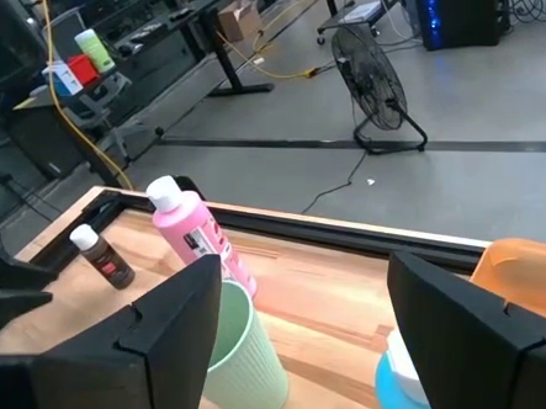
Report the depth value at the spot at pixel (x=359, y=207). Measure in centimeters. about 177.9 cm
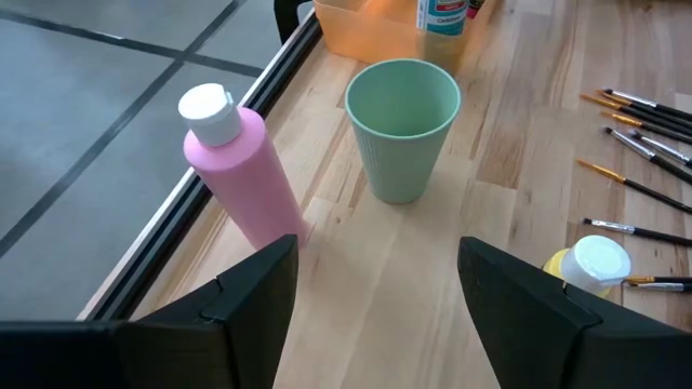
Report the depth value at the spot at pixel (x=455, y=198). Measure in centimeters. about 32.5 cm
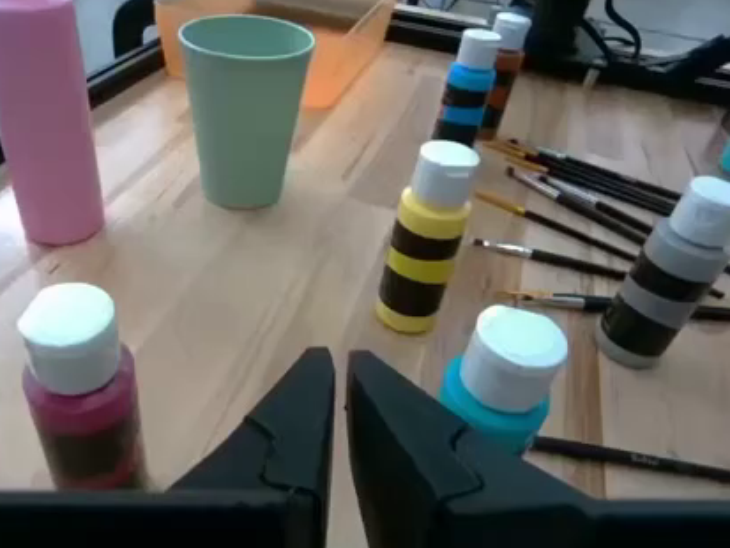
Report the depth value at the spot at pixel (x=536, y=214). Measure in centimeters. about 44.5 cm
